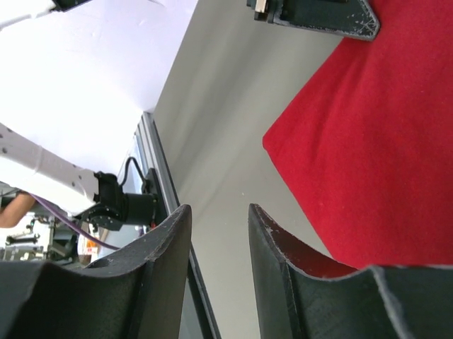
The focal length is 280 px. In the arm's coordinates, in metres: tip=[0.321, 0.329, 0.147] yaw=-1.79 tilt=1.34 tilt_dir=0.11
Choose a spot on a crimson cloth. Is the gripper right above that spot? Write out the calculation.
Crimson cloth: at (359, 146)
Where the gripper would land: (346, 224)
Offset right in the image ≈ 0.022 m
Offset up in the image ≈ 0.058 m
Image right, in the arm's axes = (cos(yaw), sin(yaw)) = (cos(-1.79), sin(-1.79)) = (-0.217, -0.976)
Image up, in the arm's axes = (-sin(yaw), cos(yaw)) = (0.976, -0.217)
Move = offset right × image right + offset up × image up = 0.022 × (-0.217, -0.976) + 0.058 × (0.976, -0.217) = (0.052, -0.034) m
Target = tip + move = (0.321, 0.329) + (0.052, -0.034) = (0.373, 0.295) m
Distance to move = √(0.052² + (-0.034)²) = 0.062 m
Lined up (within 0.02 m)? 0.062 ≥ 0.02, so no
